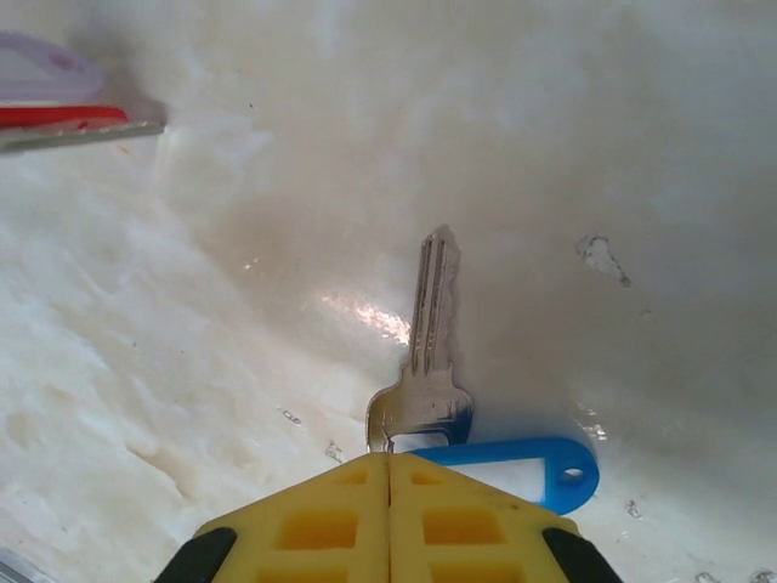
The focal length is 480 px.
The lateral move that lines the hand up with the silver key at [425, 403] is 0.8 cm right.
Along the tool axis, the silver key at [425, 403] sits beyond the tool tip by 2.1 cm.
